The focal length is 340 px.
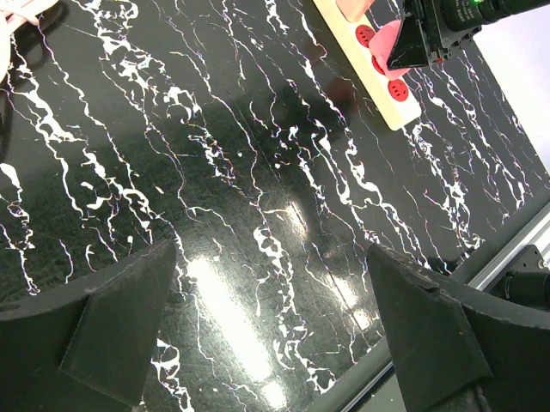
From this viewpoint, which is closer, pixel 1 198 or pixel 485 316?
pixel 485 316

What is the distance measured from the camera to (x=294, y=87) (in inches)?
17.68

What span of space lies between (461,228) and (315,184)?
0.257 metres

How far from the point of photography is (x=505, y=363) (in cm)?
6.3

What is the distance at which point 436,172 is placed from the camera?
518 mm

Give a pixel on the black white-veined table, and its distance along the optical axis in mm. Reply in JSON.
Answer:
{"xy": [258, 172], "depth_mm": 404}

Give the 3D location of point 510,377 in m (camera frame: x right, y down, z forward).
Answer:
(0.044, 0.032, 0.063)

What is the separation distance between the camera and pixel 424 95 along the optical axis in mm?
544

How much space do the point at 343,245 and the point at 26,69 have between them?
15.57 inches

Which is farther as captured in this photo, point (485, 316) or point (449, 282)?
point (449, 282)

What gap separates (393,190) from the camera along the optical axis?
1.569 ft

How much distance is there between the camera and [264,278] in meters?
0.380

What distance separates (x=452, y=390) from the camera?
82 mm

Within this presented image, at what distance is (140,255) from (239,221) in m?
0.264

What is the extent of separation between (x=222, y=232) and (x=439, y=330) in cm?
30.3

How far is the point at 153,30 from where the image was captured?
39.0cm

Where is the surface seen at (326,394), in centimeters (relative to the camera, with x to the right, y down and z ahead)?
(5.8, 21.4, 38.3)

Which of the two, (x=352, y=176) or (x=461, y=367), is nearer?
(x=461, y=367)
